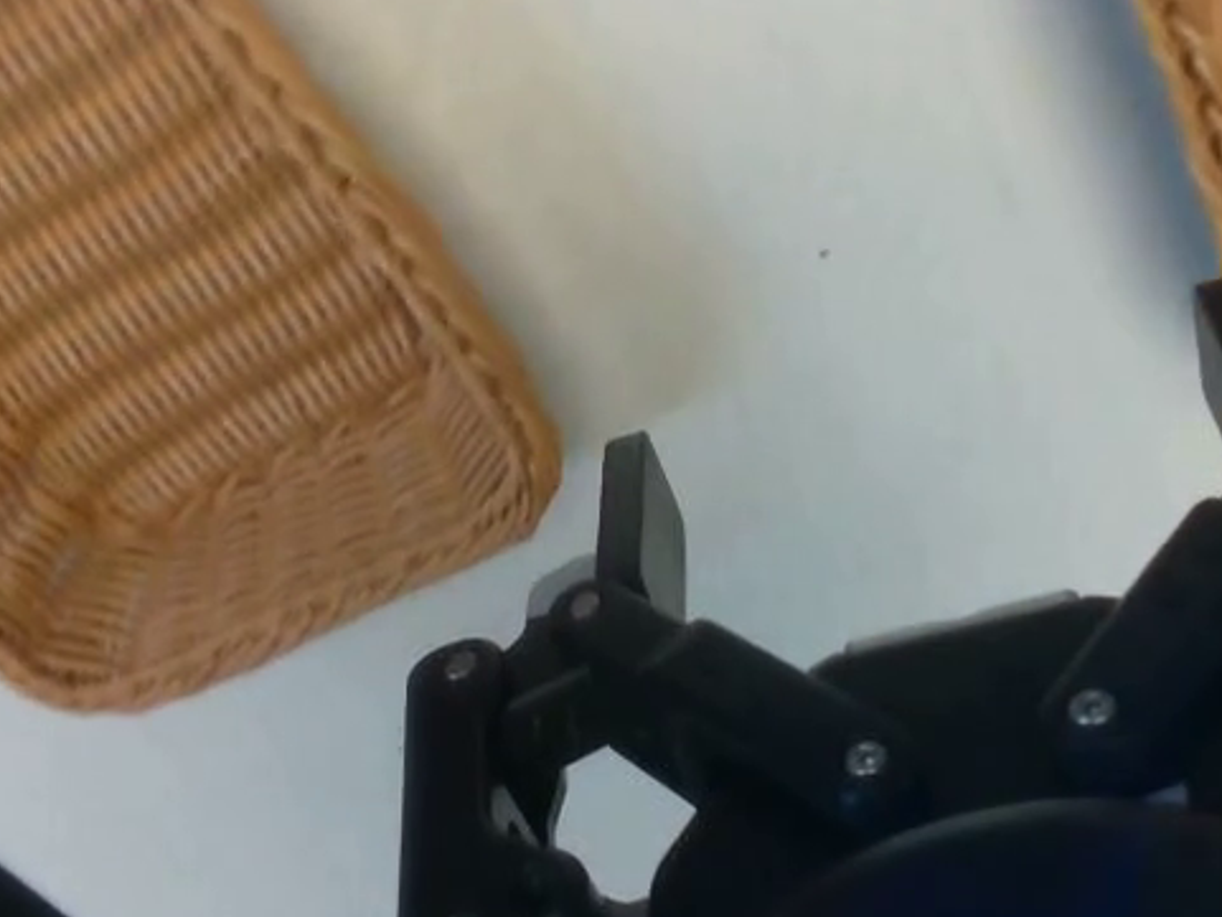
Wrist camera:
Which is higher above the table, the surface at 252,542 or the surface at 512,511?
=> surface at 512,511
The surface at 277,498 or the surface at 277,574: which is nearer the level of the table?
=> surface at 277,498
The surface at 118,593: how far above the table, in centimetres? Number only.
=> 3.5
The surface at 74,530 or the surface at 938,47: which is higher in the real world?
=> surface at 74,530
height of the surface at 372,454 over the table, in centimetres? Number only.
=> 1.9
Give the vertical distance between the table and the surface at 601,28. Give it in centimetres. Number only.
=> 0.0
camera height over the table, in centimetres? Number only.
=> 41.5
